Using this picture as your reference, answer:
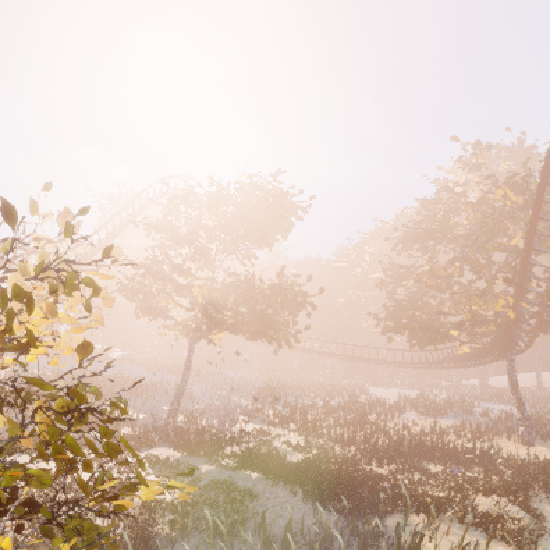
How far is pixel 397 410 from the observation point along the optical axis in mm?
41937

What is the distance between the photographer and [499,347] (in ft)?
111

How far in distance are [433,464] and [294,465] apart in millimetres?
9861

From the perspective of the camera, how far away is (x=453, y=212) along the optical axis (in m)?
39.6

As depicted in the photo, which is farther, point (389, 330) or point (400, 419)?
point (400, 419)

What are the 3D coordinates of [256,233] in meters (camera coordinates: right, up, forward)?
(-1.22, 2.33, 26.92)

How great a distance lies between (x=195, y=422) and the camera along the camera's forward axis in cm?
2510

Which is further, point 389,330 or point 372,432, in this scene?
point 389,330

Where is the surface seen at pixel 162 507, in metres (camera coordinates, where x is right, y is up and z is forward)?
(-3.54, -7.33, 12.89)

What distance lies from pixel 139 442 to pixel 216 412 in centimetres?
847

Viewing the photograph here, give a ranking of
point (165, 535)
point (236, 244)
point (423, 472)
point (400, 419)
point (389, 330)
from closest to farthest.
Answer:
1. point (165, 535)
2. point (423, 472)
3. point (236, 244)
4. point (389, 330)
5. point (400, 419)

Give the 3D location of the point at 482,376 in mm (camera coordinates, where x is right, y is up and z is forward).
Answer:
(34241, -17596, 78861)

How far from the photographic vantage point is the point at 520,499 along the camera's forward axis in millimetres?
17617

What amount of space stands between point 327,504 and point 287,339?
11.6m

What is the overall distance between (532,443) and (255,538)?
2718cm

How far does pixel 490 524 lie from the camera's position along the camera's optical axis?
1609 centimetres

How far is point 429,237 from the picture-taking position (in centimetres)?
3423

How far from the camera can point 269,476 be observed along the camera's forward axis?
18264 millimetres

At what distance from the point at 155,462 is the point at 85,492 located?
17534mm

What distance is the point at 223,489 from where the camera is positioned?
600 inches

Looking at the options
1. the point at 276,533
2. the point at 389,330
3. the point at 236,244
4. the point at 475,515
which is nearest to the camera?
the point at 276,533

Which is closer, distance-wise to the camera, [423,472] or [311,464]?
[311,464]

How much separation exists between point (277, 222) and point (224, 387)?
20.6 m
